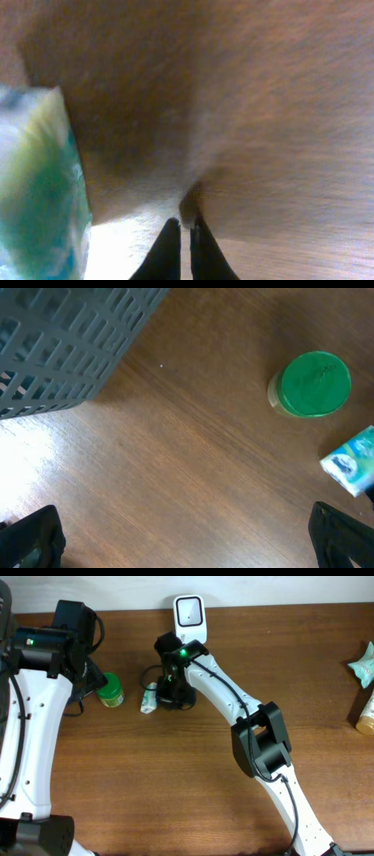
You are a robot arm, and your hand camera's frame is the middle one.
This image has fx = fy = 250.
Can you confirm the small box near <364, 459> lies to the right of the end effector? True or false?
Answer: true
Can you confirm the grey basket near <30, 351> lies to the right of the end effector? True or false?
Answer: false
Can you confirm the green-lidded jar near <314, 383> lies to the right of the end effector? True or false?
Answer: true
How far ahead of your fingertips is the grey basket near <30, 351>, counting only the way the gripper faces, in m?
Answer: roughly 0.120 metres
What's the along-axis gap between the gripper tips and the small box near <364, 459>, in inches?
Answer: roughly 6.8 inches
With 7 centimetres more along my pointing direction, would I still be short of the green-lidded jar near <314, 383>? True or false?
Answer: true
